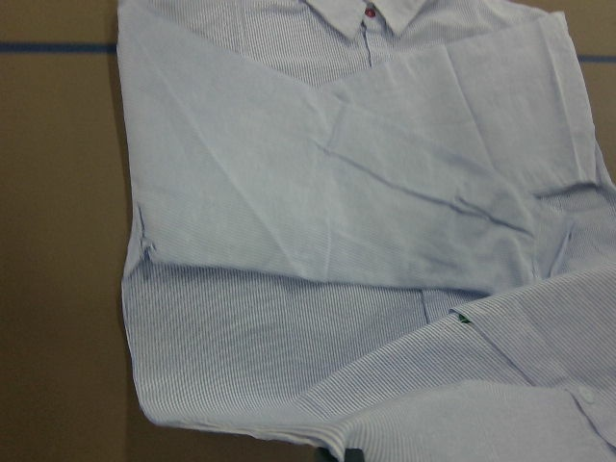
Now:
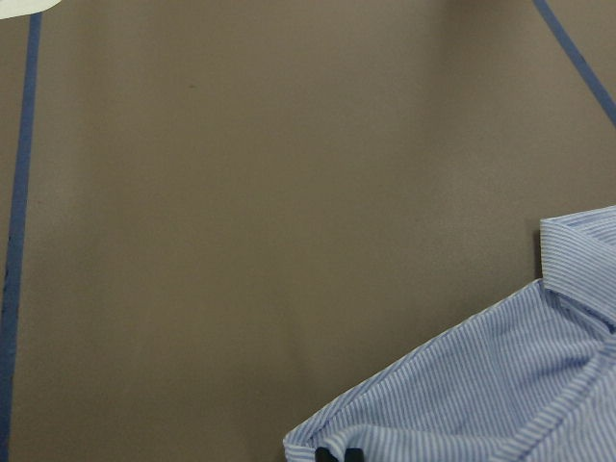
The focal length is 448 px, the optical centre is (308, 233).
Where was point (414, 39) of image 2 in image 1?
out of view
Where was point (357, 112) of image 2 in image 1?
out of view
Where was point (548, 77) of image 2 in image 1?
out of view
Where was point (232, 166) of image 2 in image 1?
out of view
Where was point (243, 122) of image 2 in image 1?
out of view
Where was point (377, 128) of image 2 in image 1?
out of view
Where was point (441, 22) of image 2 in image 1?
out of view
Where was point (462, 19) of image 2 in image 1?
out of view
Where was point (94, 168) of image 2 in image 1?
out of view
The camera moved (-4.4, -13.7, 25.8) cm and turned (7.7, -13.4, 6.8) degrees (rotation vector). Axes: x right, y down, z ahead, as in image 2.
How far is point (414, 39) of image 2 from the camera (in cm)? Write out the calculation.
Same point in image 1: out of view, so can't triangulate
Depth ≈ 33.9 cm
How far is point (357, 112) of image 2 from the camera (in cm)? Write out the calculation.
Same point in image 1: out of view, so can't triangulate
Depth ≈ 31.1 cm
